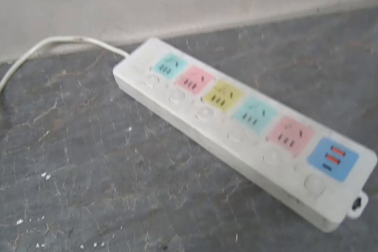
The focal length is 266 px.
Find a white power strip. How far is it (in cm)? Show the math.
Location: (243, 124)
Edges: (135, 49), (367, 203)
Size in pixels = sqrt((367 - 135)^2 + (203 - 49)^2) = 278 px
Actual size: about 31.3 cm
Depth = focal length * actual size / size in pixels = 266 * 31.3 / 278 = 29.9 cm
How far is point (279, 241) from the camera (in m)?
0.240
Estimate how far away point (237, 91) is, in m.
0.300
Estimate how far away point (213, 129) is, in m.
0.277
